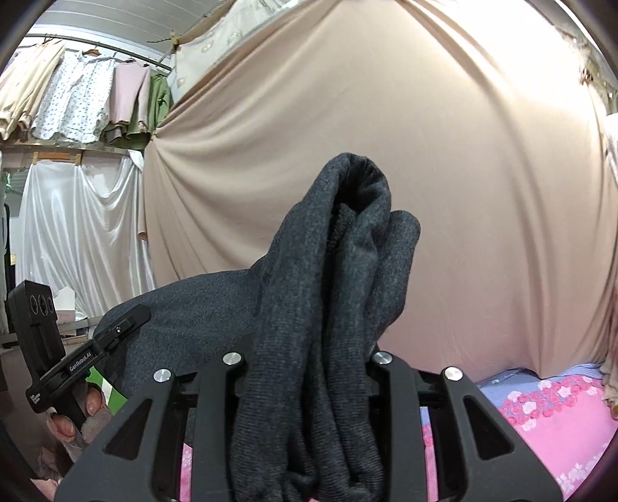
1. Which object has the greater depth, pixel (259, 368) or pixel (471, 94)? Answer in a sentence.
Depth comparison of pixel (259, 368) and pixel (471, 94): the farther is pixel (471, 94).
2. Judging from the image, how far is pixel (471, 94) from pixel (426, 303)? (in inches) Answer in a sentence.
A straight line from pixel (471, 94) to pixel (426, 303) would be 15.8 inches long.
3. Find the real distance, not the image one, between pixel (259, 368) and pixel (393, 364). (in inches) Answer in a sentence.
Measured in 3D, the distance from pixel (259, 368) to pixel (393, 364) is 1.8 inches.
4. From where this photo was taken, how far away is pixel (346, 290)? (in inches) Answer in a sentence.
Measured from the camera, pixel (346, 290) is 3.7 inches away.
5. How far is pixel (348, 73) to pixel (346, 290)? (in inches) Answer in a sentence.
A straight line from pixel (348, 73) to pixel (346, 290) would be 17.8 inches long.
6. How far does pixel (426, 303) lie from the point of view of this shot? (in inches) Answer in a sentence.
The distance from the camera to pixel (426, 303) comes out to 15.5 inches.
